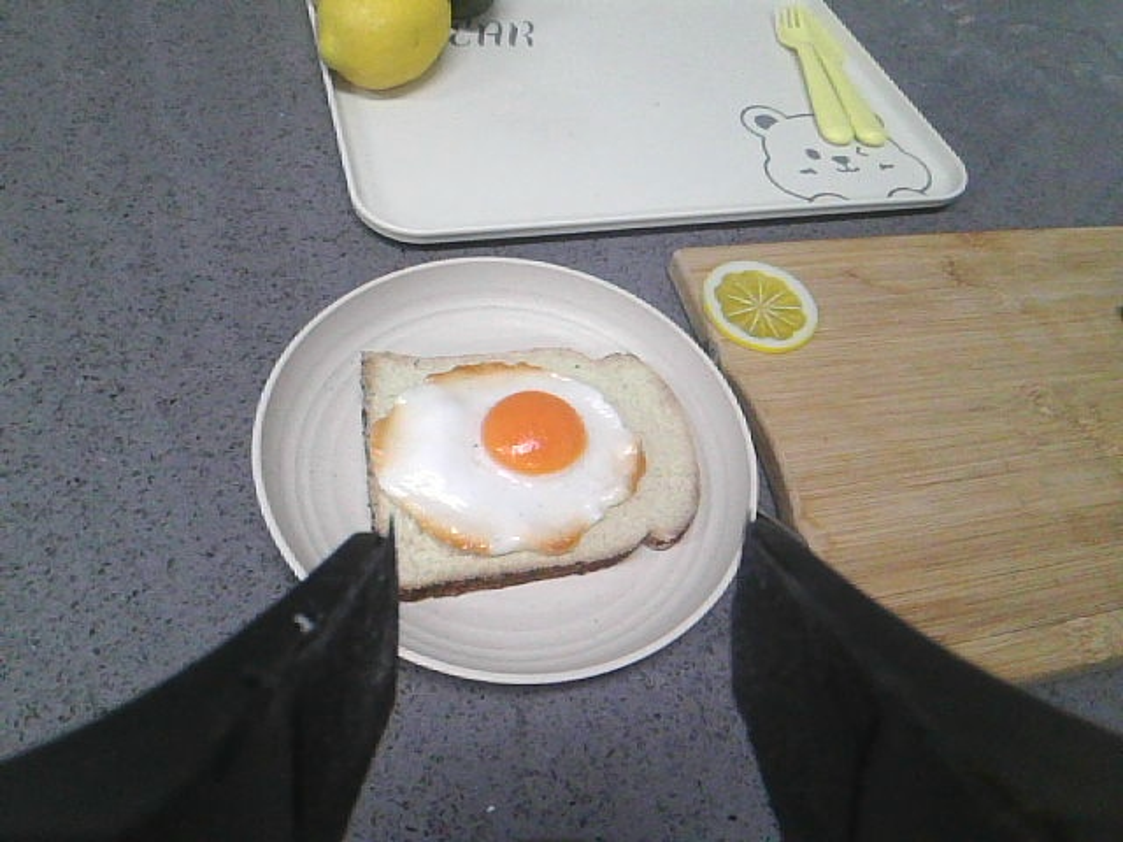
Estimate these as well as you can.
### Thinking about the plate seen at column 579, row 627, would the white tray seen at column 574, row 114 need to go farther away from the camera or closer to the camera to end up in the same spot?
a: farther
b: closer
b

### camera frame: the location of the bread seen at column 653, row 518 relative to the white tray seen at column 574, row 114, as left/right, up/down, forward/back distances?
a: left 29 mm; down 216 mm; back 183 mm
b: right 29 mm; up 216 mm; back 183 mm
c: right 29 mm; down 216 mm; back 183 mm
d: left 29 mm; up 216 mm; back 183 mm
c

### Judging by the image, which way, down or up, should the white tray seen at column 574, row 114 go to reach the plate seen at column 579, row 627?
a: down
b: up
a

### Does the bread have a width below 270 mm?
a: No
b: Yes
b

